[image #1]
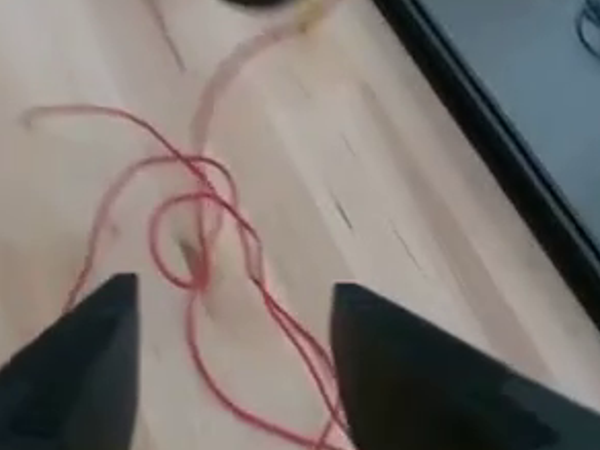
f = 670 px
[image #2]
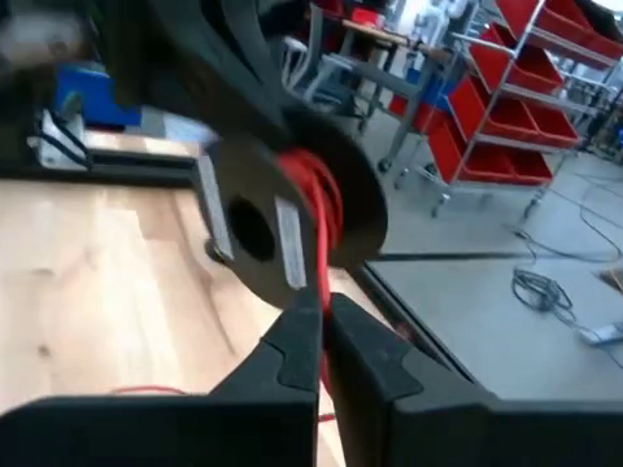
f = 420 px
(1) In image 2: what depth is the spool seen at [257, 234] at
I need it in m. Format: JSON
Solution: {"estimate_m": 0.15}
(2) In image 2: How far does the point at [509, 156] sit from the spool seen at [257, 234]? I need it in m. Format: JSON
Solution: {"estimate_m": 3.48}
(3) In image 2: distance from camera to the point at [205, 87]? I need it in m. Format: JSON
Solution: {"estimate_m": 0.16}
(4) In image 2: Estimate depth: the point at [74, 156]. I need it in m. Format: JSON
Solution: {"estimate_m": 0.50}
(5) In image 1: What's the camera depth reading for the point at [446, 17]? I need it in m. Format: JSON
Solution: {"estimate_m": 2.13}
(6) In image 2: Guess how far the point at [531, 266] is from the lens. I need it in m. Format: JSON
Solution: {"estimate_m": 2.75}
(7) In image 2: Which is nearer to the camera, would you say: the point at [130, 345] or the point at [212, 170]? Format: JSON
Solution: {"estimate": "point at [212, 170]"}
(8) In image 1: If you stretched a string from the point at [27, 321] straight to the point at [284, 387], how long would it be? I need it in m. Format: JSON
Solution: {"estimate_m": 0.11}
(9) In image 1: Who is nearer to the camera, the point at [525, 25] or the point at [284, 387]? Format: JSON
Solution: {"estimate": "point at [284, 387]"}
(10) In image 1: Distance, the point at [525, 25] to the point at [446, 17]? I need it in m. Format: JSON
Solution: {"estimate_m": 0.33}
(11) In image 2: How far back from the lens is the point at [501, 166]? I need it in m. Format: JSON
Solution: {"estimate_m": 3.17}
